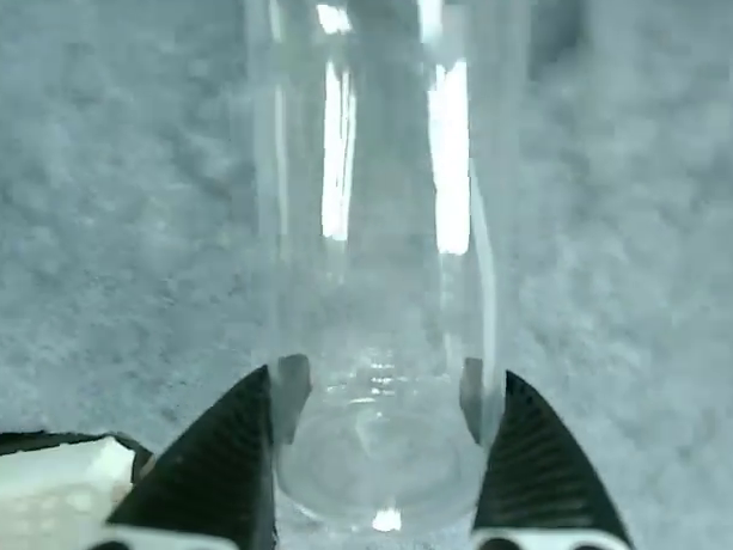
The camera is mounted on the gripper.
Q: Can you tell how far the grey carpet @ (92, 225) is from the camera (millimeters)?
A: about 141 millimeters
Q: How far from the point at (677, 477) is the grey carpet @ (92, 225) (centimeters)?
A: about 18.4 centimeters
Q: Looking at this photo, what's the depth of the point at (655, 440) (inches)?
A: about 6.3 inches
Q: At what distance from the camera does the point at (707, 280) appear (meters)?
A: about 0.137 meters
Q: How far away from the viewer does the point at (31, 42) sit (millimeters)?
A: about 123 millimeters
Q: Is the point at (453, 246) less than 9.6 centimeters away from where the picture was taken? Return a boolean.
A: false
